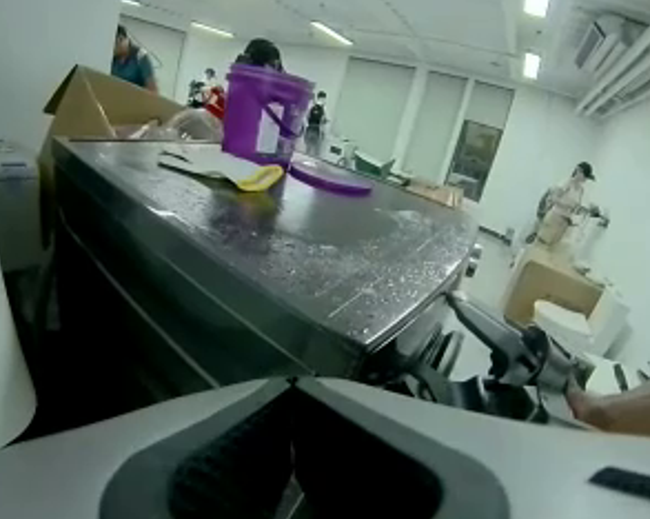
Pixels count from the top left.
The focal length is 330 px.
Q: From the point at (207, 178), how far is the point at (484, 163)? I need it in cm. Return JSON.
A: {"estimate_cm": 524}
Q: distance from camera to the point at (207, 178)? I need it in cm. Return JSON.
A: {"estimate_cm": 41}
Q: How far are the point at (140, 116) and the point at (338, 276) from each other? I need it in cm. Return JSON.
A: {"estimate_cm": 116}
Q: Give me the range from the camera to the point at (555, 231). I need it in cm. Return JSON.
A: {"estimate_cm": 339}
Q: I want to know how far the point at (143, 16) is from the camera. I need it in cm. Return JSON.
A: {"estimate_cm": 372}
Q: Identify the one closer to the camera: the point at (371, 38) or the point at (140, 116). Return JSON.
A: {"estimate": "point at (140, 116)"}
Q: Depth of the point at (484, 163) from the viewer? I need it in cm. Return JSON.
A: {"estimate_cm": 476}
